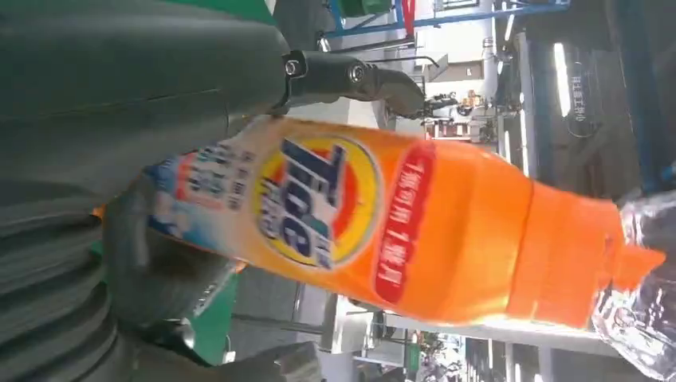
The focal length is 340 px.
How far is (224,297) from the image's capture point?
2.031 feet
